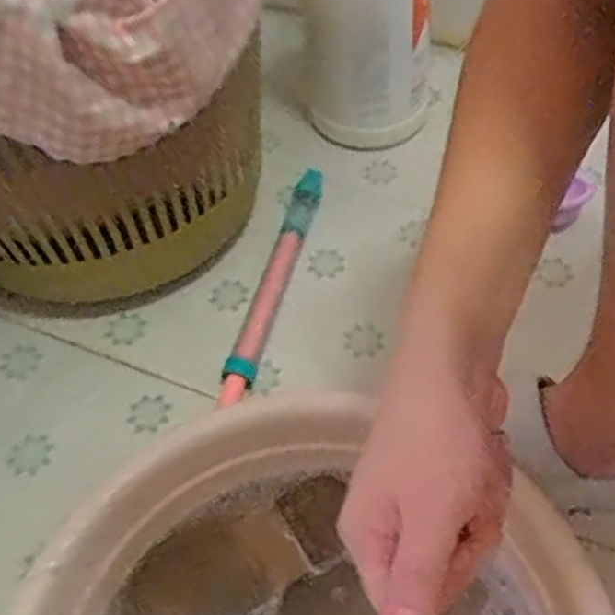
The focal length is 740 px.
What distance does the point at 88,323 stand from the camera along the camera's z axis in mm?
754

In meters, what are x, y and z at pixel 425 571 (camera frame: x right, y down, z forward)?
(0.050, 0.110, 0.308)

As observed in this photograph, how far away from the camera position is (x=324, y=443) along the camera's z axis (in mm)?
527

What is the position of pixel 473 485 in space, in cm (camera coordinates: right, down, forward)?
(7.3, 7.7, 31.9)

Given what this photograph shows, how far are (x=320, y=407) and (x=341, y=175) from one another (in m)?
0.387

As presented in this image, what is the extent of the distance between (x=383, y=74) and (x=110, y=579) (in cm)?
56.4

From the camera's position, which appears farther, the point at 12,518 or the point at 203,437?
the point at 12,518

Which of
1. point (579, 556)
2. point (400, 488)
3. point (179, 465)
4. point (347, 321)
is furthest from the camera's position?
point (347, 321)

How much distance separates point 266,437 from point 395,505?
20.7 cm

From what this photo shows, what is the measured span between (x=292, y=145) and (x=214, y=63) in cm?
34.8

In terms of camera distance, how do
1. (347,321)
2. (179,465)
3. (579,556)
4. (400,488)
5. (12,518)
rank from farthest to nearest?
(347,321) > (12,518) > (179,465) > (579,556) > (400,488)

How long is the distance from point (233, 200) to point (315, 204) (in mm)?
106

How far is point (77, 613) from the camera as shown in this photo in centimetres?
47.6

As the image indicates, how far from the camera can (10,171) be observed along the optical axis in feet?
1.919

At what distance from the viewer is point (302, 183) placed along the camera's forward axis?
0.808m

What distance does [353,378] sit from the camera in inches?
27.07

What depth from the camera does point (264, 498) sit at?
1.781ft

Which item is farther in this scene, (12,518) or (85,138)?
(12,518)

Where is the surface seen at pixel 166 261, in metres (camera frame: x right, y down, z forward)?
(-0.133, -0.045, 0.719)

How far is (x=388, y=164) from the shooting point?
847 mm

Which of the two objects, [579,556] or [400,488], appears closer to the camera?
[400,488]

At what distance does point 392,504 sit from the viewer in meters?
0.327

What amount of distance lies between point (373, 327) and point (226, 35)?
305 millimetres
